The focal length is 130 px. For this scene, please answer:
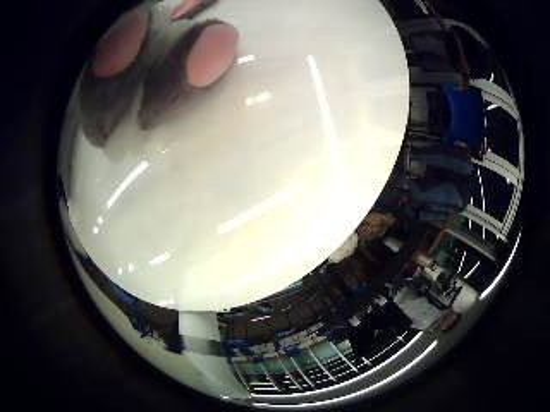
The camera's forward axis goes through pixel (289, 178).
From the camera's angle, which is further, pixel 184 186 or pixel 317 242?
pixel 317 242

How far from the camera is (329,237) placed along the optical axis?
180 mm

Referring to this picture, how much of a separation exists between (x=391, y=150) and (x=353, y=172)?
0.336 ft

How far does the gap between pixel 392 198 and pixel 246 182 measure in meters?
2.063

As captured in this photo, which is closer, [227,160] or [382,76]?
[227,160]

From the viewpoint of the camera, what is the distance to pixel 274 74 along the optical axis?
92mm

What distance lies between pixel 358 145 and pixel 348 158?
24 mm

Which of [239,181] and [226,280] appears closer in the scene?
[239,181]

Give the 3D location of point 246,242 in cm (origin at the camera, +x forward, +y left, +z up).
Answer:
(12.7, 5.1, -7.5)

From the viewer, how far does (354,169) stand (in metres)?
0.159

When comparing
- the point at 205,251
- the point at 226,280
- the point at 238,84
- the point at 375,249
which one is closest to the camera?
the point at 238,84

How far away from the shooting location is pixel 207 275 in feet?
0.384

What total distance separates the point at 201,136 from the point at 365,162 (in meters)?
0.190

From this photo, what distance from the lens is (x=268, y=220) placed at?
0.130 m

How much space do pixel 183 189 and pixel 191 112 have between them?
0.209 ft

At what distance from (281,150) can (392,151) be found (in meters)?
0.204

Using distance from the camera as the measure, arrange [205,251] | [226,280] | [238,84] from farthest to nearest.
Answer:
[226,280] → [205,251] → [238,84]

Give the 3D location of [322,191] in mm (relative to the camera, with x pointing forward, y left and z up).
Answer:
(147, -34, -19)

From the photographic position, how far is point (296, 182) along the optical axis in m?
0.130

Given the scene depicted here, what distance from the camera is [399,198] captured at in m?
1.408

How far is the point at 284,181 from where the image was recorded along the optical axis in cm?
12.4

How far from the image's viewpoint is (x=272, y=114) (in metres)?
0.102

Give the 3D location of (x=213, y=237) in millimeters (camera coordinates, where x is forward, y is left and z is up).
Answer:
(110, 80, -64)
